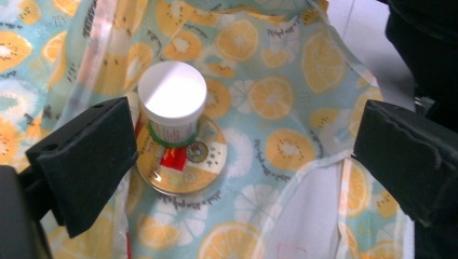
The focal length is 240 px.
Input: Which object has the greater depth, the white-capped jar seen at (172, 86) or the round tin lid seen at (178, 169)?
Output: The round tin lid
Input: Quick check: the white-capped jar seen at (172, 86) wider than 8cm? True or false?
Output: False
